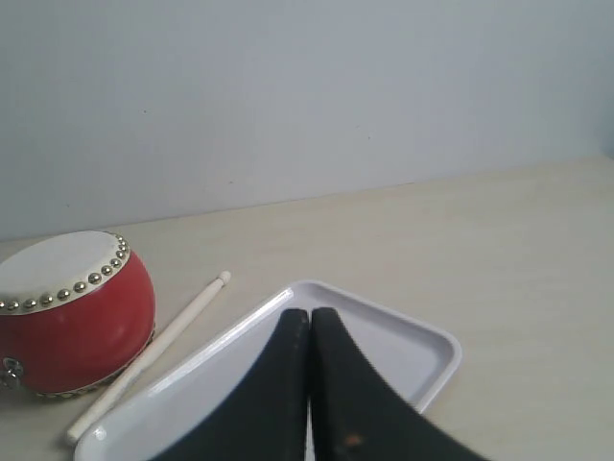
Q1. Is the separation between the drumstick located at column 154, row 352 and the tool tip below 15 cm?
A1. No

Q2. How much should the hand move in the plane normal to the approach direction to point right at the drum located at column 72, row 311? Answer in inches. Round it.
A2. Left: 7 in, then down: 5 in

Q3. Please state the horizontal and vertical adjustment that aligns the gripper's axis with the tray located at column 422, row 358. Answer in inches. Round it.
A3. Right: 4 in, then down: 7 in

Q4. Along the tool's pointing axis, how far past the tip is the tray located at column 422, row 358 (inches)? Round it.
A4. 9 in

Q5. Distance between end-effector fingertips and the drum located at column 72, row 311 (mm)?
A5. 319 mm

